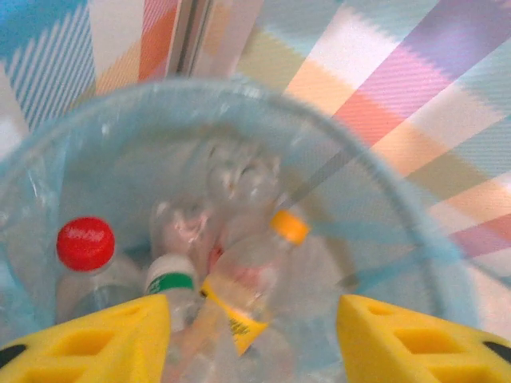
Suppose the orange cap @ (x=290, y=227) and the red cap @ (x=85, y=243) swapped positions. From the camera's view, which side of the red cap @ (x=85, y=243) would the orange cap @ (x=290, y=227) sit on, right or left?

left

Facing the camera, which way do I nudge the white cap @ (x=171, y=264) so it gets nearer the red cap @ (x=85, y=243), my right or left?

right

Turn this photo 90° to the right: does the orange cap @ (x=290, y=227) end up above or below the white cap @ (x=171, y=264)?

below

